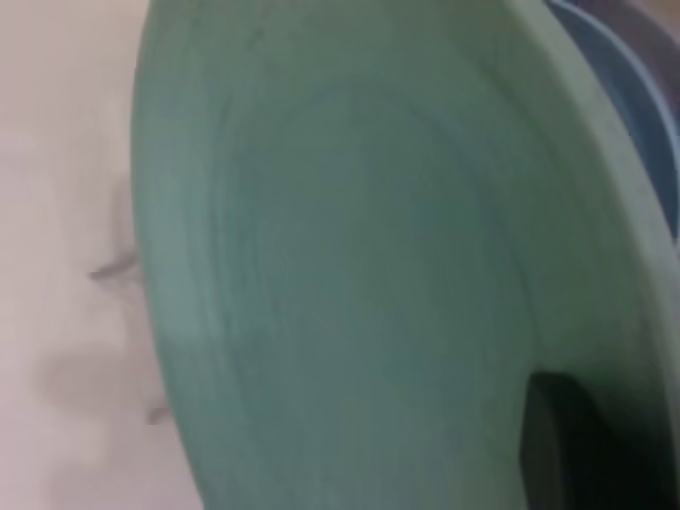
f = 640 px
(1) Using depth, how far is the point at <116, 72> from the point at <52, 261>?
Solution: 0.117 m
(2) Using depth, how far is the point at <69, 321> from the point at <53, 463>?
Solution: 0.074 m
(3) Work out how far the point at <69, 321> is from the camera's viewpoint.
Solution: 0.352 m
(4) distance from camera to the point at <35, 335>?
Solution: 0.344 m
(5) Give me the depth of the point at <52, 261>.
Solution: 0.352 m
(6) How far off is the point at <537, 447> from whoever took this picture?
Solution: 0.115 m
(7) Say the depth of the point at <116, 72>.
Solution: 0.380 m
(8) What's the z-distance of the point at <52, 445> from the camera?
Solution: 0.341 m
